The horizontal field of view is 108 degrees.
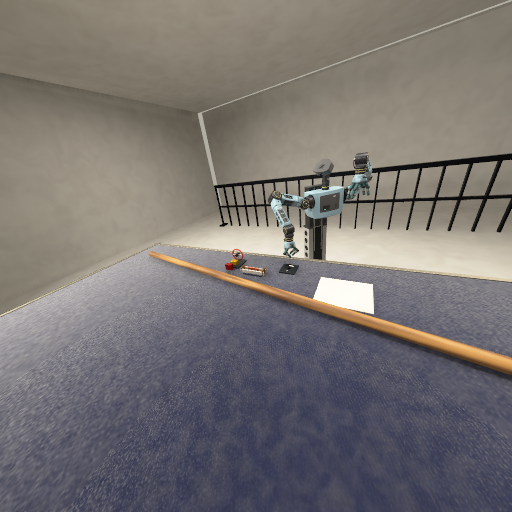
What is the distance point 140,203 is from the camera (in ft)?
16.904

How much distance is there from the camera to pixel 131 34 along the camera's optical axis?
8.769 feet

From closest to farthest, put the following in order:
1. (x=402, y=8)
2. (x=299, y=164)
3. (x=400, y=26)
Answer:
(x=402, y=8)
(x=400, y=26)
(x=299, y=164)

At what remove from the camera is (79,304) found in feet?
4.546

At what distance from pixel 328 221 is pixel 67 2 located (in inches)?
202.68

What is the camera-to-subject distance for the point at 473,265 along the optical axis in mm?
2395

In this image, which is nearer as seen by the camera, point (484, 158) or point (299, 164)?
point (484, 158)

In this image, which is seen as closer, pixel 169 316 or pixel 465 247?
pixel 169 316

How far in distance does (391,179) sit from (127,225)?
7308 millimetres

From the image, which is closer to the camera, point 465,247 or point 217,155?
point 465,247

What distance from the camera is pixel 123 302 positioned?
1329mm

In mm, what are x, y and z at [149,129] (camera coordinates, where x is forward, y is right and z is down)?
(5173, -2964, -3520)

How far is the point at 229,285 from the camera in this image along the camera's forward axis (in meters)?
1.335

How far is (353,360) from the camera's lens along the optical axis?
73.9cm

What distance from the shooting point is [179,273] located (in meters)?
1.606

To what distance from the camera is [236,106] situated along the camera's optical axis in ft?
20.305

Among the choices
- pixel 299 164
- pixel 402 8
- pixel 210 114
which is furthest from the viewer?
pixel 210 114

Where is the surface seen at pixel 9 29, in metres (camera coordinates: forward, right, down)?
(2.303, -3.054, -2.806)

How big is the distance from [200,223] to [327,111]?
501.0cm

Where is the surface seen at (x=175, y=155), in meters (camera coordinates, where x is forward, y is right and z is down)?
(5.953, -2.578, -3.218)

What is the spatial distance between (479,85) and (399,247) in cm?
416.0

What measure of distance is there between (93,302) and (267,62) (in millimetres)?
5392

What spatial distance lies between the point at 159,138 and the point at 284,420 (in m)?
6.911
